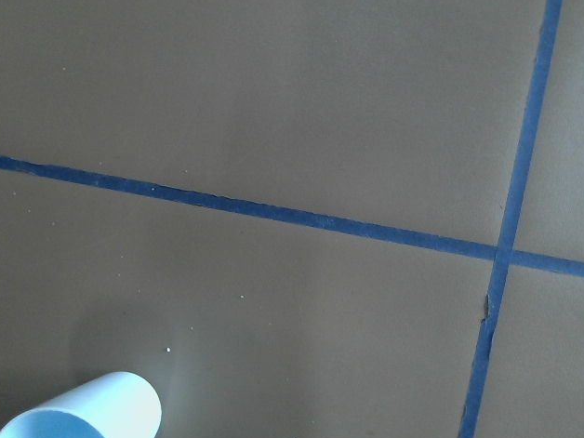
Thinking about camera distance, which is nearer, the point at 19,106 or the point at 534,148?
the point at 534,148

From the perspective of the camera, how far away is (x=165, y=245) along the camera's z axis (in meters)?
0.305

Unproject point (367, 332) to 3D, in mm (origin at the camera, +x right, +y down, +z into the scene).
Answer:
(52, 78, 296)

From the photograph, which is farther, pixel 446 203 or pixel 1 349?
pixel 1 349

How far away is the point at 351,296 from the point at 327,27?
0.605ft

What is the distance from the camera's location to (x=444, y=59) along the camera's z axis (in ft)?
0.943

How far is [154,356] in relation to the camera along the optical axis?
0.308m

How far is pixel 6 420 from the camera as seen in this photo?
31.8 centimetres

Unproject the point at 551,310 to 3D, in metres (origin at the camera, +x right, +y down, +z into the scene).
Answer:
(0.174, 0.061, 0.287)

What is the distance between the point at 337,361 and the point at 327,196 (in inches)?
4.50

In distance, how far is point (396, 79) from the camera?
0.290m

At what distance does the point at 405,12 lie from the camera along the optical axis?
28.9cm

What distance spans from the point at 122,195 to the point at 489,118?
258 millimetres

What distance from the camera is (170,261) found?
0.305m

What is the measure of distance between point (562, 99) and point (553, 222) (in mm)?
82

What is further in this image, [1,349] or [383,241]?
[1,349]

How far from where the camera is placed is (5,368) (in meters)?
0.317

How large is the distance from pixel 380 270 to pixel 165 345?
16.2 centimetres

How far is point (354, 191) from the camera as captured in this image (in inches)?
11.58

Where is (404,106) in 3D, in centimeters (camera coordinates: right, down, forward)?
(7.6, -7.6, 29.0)

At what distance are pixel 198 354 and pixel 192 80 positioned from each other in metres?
0.194
